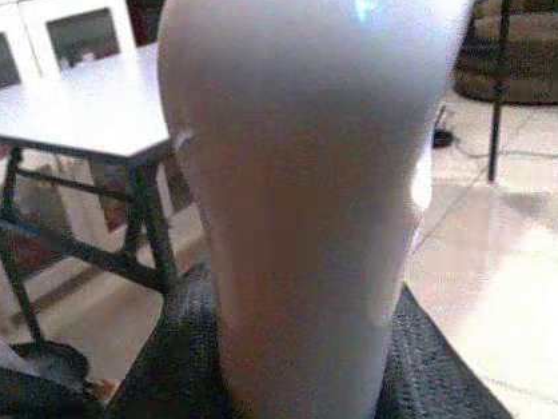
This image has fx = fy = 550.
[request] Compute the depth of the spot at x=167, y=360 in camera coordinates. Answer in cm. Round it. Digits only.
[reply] 6
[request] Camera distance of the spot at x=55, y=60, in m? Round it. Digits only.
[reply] 1.46
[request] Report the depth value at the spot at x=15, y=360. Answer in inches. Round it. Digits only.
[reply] 35
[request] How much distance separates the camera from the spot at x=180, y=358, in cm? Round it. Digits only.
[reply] 6
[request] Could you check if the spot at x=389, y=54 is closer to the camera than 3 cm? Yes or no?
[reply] no
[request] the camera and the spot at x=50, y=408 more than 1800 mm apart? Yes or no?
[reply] no
